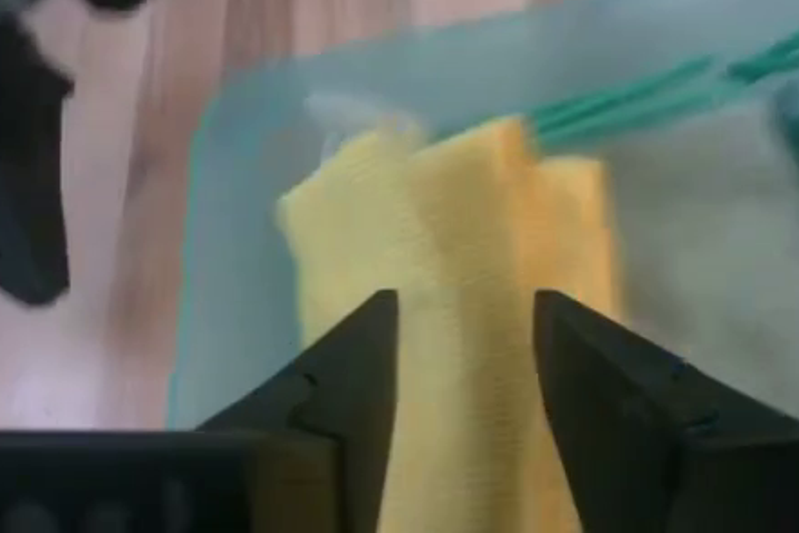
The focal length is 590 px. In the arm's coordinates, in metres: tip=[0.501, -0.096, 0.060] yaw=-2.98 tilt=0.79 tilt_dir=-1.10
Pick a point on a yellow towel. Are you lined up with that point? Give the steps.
Yellow towel: pixel (453, 245)
Where the gripper would land, going straight down: (492, 336)
Gap right in the picture ≈ -0.008 m
Gap up in the picture ≈ 0.021 m
Picture right, in the arm's axes = (cos(yaw), sin(yaw)) = (cos(-2.98), sin(-2.98)) = (-0.987, -0.161)
Picture up, in the arm's axes = (-sin(yaw), cos(yaw)) = (0.161, -0.987)
Move = gap right · picture right + gap up · picture up = -0.008 · (-0.987, -0.161) + 0.021 · (0.161, -0.987) = (0.011, -0.019) m
New position = tip + move = (0.501, -0.096) + (0.011, -0.019) = (0.512, -0.115) m
Distance to move = √(0.011² + (-0.019)²) = 0.022 m
Lined up (within 0.02 m)? 0.022 ≥ 0.02, so no
